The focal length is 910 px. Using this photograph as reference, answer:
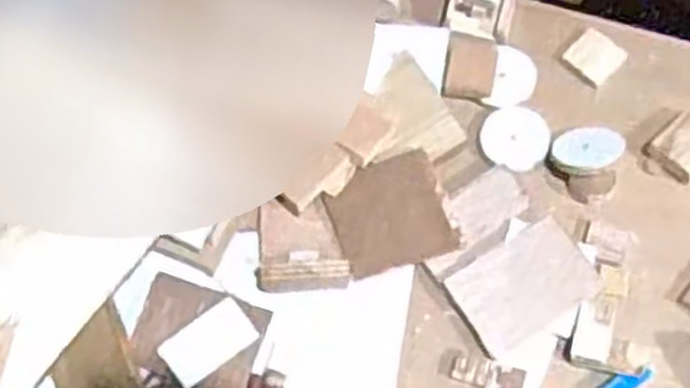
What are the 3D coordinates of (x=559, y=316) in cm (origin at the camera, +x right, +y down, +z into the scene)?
(16.3, 9.3, 68.7)

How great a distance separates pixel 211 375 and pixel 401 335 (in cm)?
14.6

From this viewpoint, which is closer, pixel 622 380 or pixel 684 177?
pixel 622 380

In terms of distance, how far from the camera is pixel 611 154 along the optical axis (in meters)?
0.720

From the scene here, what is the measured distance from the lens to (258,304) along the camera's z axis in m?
0.695

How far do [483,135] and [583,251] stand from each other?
12.5cm

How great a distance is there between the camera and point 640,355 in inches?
26.59

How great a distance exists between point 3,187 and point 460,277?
1.166 feet

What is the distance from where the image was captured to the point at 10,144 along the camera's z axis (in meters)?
0.698

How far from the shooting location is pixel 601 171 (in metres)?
0.717

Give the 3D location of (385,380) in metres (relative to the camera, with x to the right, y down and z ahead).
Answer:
(0.031, 0.140, 0.685)

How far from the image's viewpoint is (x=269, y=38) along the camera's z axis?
725 millimetres

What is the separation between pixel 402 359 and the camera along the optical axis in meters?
0.690

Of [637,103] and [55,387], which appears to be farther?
[637,103]

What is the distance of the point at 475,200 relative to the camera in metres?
0.718

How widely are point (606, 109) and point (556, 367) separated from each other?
22.1 cm

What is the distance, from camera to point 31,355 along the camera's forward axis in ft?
2.170

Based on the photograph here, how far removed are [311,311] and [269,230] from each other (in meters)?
0.072

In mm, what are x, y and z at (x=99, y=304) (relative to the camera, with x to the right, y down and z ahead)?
(-181, 82, 677)

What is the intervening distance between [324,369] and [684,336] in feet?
0.894
